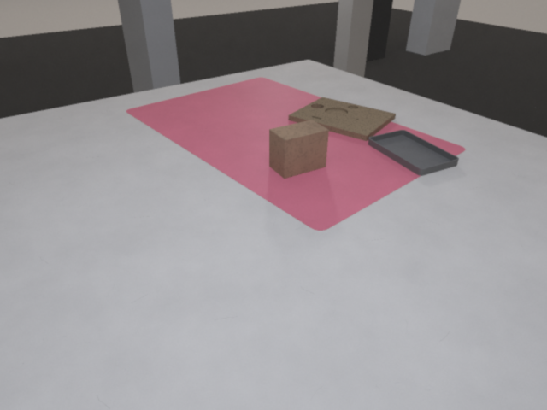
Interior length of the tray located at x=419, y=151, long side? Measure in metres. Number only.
0.11
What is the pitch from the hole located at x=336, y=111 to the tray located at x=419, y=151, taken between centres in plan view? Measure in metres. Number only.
0.16
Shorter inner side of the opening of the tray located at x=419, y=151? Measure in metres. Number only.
0.06
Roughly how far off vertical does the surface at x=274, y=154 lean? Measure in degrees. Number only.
0
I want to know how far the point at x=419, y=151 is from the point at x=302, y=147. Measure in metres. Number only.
0.18
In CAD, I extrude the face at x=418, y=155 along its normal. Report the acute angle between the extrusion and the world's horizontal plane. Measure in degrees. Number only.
90
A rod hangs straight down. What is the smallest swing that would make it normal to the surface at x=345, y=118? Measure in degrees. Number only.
5
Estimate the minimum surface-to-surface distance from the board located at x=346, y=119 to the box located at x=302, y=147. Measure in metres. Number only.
0.09
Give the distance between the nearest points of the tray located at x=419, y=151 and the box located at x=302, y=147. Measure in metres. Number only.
0.09
